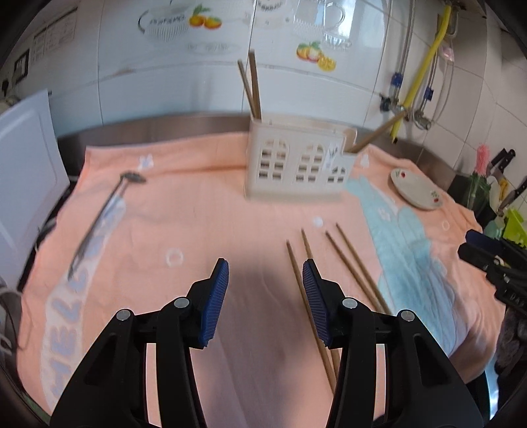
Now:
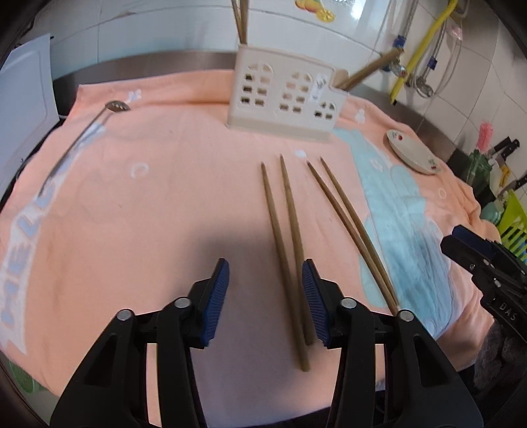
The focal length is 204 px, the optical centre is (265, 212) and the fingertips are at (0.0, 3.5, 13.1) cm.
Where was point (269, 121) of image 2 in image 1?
[286, 192]
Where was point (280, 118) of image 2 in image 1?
[297, 188]
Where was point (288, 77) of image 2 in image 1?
[303, 150]
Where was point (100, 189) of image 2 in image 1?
[140, 279]
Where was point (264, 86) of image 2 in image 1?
[281, 161]
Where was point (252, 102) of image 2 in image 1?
[270, 176]
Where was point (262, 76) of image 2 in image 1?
[278, 152]
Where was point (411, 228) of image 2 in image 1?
[418, 274]
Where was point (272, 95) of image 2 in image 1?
[288, 169]
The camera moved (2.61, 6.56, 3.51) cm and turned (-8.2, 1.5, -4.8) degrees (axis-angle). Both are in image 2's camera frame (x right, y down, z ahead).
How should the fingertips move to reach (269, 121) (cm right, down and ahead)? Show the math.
Same point in image 1: (286, 192)
Lens distortion: too large to triangulate
Depth ~ 30.7 cm
Right of the camera ~ 0.6 cm
Down from the camera ~ -14.8 cm
Offset = (right, down, depth) - fingertips = (0.6, -14.8, 30.7) - (0.0, 3.5, 13.1) = (0.6, -18.3, 17.6) cm
Between the fingers? no
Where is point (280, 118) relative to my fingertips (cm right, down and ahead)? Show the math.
Same point in image 1: (297, 188)
Lens distortion: too large to triangulate
Depth ~ 30.3 cm
Right of the camera ~ 2.4 cm
Down from the camera ~ -15.3 cm
Offset = (right, down, depth) - fingertips = (2.4, -15.3, 30.3) - (0.0, 3.5, 13.1) = (2.4, -18.8, 17.2) cm
Between the fingers? no
